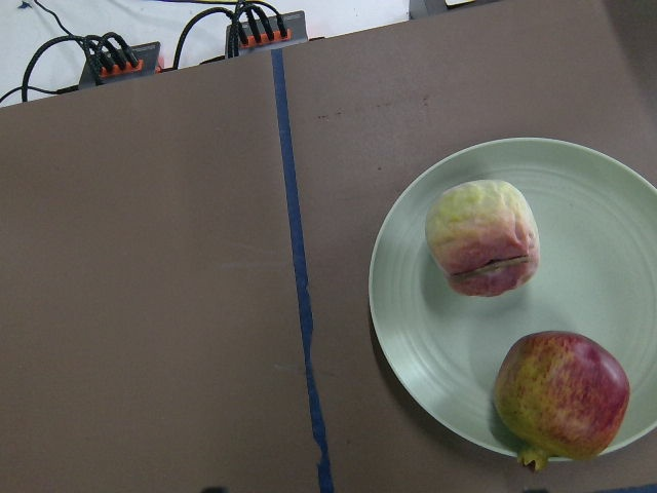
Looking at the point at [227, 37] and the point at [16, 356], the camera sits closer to the point at [16, 356].
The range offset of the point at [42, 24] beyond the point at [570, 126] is 23.1 centimeters.
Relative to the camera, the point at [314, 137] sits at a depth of 42.1 centimeters.
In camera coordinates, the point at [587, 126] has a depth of 39.1 centimeters.
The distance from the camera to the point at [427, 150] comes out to 40.4 centimeters.
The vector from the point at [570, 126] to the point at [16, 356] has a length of 50.7 centimeters.
